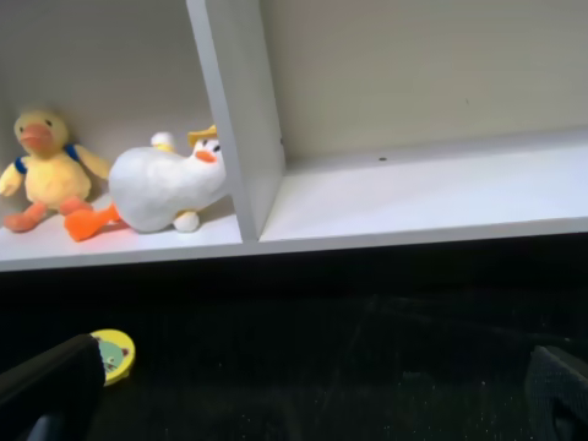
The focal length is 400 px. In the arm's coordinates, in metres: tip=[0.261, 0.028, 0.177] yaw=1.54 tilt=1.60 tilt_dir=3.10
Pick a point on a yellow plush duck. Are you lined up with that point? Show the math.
Yellow plush duck: pixel (56, 178)
Where the gripper would land, going straight down: below the image
Gap right in the image ≈ -0.268 m
Gap up in the image ≈ 0.323 m
Image right, in the arm's axes = (cos(yaw), sin(yaw)) = (cos(1.54), sin(1.54)) = (0.031, 1.000)
Image up, in the arm's axes = (-sin(yaw), cos(yaw)) = (-1.000, 0.031)
Move = gap right × image right + gap up × image up = -0.268 × (0.031, 1.000) + 0.323 × (-1.000, 0.031) = (-0.331, -0.258) m
Goal = tip + move = (0.261, 0.028) + (-0.331, -0.258) = (-0.070, -0.230) m
Distance to move = √((-0.331)² + (-0.258)²) = 0.420 m
Lined up (within 0.02 m)? 0.420 ≥ 0.02, so no
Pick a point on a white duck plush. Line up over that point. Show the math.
White duck plush: pixel (165, 184)
Where the gripper would land, going straight down: below the image
Gap right in the image ≈ -0.121 m
Gap up in the image ≈ 0.244 m
Image right, in the arm's axes = (cos(yaw), sin(yaw)) = (cos(1.54), sin(1.54)) = (0.031, 1.000)
Image up, in the arm's axes = (-sin(yaw), cos(yaw)) = (-1.000, 0.031)
Move = gap right × image right + gap up × image up = -0.121 × (0.031, 1.000) + 0.244 × (-1.000, 0.031) = (-0.248, -0.113) m
Goal = tip + move = (0.261, 0.028) + (-0.248, -0.113) = (0.013, -0.085) m
Distance to move = √((-0.248)² + (-0.113)²) = 0.273 m
Lined up before moving (within 0.02 m)? 0.273 ≥ 0.02, so no
